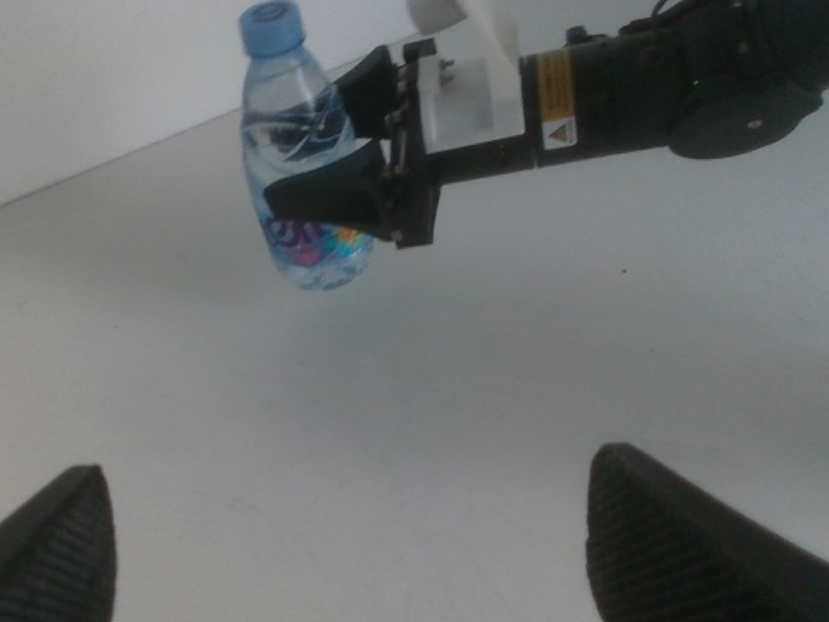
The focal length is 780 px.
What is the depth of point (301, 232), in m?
0.435
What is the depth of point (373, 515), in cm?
42.7
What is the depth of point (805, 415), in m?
0.439
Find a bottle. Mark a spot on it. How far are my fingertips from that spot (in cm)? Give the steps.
Where the fingertips would meet: pixel (358, 515), depth ≈ 11.9 cm
Bottle: pixel (296, 126), depth ≈ 39.2 cm
Forward = object depth − fingertip depth = 39.2 − 11.9 = 27.3 cm
Right of the fingertips ≈ -2.2 cm
Down from the fingertips ≈ -12.4 cm
Straight-line distance = √(forward² + right² + down²) = √(27.3² + (-2.2)² + (-12.4)²) = 30.1 cm
